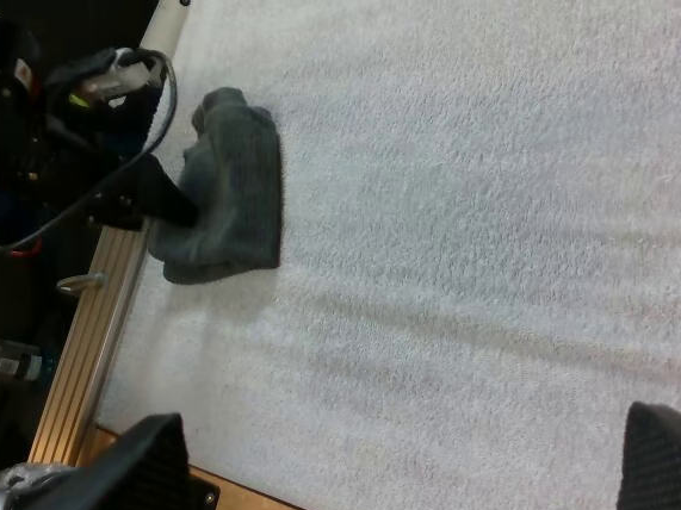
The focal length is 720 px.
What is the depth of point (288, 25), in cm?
58.8
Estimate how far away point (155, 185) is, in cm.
56.2
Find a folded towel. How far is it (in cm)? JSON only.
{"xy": [233, 191], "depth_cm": 56.1}
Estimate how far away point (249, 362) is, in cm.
52.5
